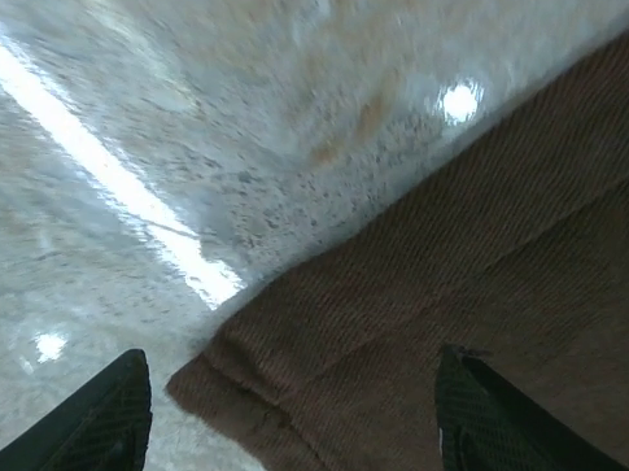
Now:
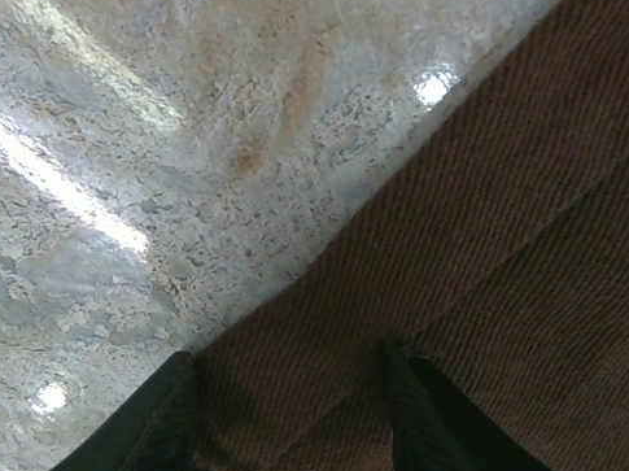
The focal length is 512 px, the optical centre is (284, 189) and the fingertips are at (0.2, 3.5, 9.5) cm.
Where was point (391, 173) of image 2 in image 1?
[434, 171]
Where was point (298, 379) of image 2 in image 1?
[332, 321]
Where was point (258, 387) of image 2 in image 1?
[300, 323]
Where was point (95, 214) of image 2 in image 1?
[201, 177]
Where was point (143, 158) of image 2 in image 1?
[246, 139]
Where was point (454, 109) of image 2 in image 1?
[490, 129]
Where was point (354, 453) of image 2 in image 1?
[365, 386]
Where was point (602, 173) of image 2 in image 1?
[596, 193]
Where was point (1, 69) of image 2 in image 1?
[152, 57]
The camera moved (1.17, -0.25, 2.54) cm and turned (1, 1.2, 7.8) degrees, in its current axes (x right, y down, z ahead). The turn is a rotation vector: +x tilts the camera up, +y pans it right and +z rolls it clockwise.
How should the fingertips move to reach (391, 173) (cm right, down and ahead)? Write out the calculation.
Same point in image 1: (434, 171)
Lens distortion: small
Without the rotation = (434, 171) rotated by (-1, -1.2, -7.8) degrees = (419, 161)
Parallax in x = 419 - 391 = 28 px
Pixels from centre = 419 - 284 = 135 px
Depth = (focal length × move right - pixels from centre × move ahead) / parallax = (512 × 1.17 - 135 × 2.54) / 28 = (599.04 - 342.9) / 28 = 256.14 / 28 = 9.1 cm
Right of the camera = (x - centre x) × depth / focal length = (391 - 284) × 9.1 / 512 = 1.9 cm
Down from the camera = (y - centre y) × depth / focal length = (173 - 189) × 9.1 / 512 = -0.3 cm
From the fingertips = (right, down, depth) - fingertips = (1.9, -0.3, 9.1) - (0.2, 3.5, 9.5) = (1.7, -3.8, -0.4) cm
Would closing now pinch that exact spot? no
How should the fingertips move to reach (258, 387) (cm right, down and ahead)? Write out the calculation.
Same point in image 1: (300, 323)
Lens distortion: small
Without the rotation = (300, 323) rotated by (-1, -1.2, -7.8) degrees = (308, 330)
Parallax in y = 330 - 387 = -57 px
Pixels from centre = 330 - 189 = 141 px
Depth = (focal length × move down - pixels from centre × move ahead) / parallax = (512 × (-0.25) - 141 × 2.54) / (-57) = (-128 - 358.14) / (-57) = -486.14 / (-57) = 8.5 cm
Right of the camera = (x - centre x) × depth / focal length = (258 - 284) × 8.5 / 512 = -0.4 cm
Down from the camera = (y - centre y) × depth / focal length = (387 - 189) × 8.5 / 512 = 3.3 cm
From the fingertips = (right, down, depth) - fingertips = (-0.4, 3.3, 8.5) - (0.2, 3.5, 9.5) = (-0.6, -0.2, -1.0) cm
Would closing now pinch that exact spot? yes
